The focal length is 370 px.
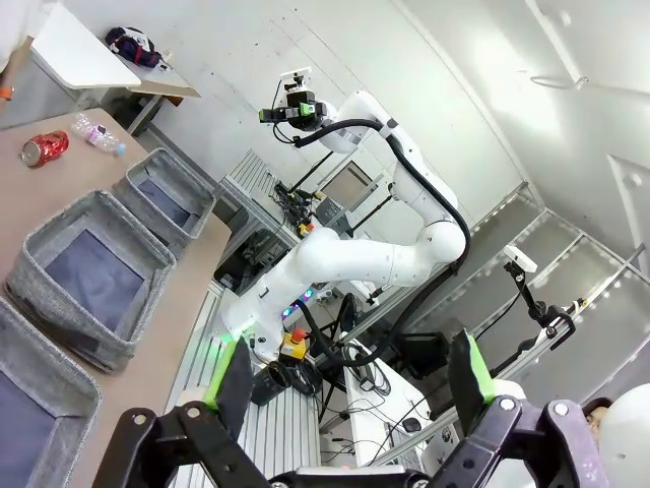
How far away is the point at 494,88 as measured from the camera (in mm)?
3010

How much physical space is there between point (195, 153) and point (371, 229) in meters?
1.957

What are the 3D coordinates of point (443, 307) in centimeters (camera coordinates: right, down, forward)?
(121.7, 62.1, 379.2)

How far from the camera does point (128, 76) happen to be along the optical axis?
1.303m

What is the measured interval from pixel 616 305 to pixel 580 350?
0.476m

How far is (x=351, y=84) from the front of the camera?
11.071 feet

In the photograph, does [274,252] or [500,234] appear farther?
[500,234]

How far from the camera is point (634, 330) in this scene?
6.503 ft

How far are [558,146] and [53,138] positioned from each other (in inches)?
131.89

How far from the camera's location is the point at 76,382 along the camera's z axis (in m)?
0.350

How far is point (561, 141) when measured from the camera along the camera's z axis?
254.5cm

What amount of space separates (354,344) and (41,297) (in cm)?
110.6

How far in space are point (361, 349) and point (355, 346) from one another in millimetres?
28

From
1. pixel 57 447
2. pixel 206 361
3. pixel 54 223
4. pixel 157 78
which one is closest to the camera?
pixel 57 447

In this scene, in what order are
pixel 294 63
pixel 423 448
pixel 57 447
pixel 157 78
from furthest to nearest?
pixel 294 63, pixel 157 78, pixel 423 448, pixel 57 447

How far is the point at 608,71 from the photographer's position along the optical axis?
1.440m

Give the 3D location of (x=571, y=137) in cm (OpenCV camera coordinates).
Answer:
(188.4, -87.0, 234.8)

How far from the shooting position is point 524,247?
11.476 ft

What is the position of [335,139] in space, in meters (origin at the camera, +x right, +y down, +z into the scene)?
(0.015, -0.275, 0.899)

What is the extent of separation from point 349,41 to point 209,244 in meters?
3.053

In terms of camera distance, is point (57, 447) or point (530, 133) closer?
point (57, 447)

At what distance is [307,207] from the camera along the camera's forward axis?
2530 mm

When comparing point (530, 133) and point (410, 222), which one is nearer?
point (530, 133)
